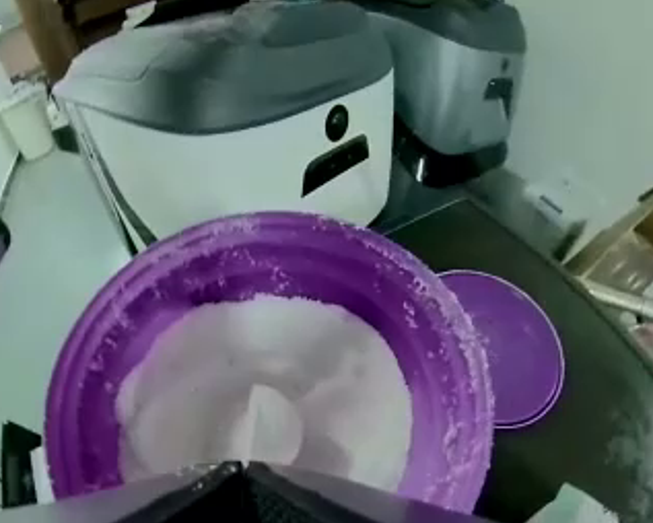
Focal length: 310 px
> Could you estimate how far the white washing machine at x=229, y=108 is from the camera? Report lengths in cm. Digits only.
33.9
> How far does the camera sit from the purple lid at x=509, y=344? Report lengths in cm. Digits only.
28.6
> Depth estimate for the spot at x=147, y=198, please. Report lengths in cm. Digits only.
42.7
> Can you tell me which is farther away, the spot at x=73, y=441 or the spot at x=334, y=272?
spot at x=334, y=272
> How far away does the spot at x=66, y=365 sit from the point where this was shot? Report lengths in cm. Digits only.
9.5
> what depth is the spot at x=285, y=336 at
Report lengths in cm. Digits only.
16.8
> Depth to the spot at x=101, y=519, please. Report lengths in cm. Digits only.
4.3
